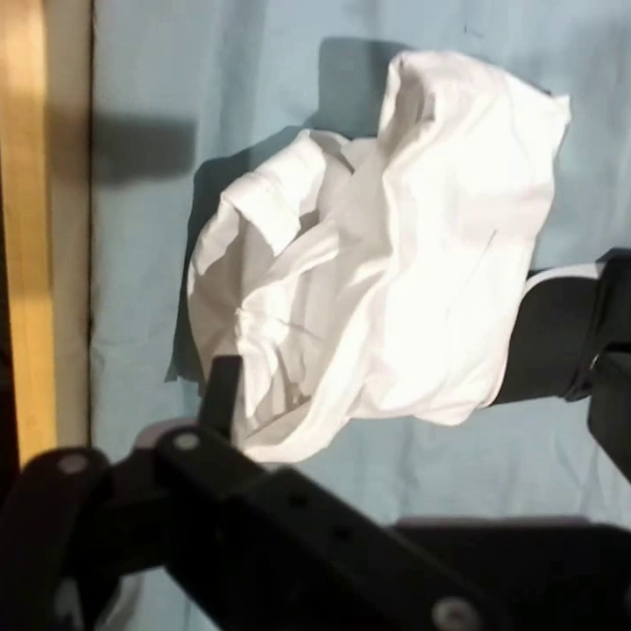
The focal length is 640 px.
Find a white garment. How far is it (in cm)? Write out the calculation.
Position in the image: (362, 255)
Opposite edges: (309, 456), (420, 53)
Size in pixels = √((420 - 309)² + (456 - 53)²) = 418 px
Actual size ≈ 23.4 cm
Distance = focal length · actual size / size in pixels = 640 · 23.4 / 418 = 35.8 cm
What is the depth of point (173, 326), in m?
0.458
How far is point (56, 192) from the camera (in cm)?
27.2
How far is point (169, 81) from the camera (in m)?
0.378
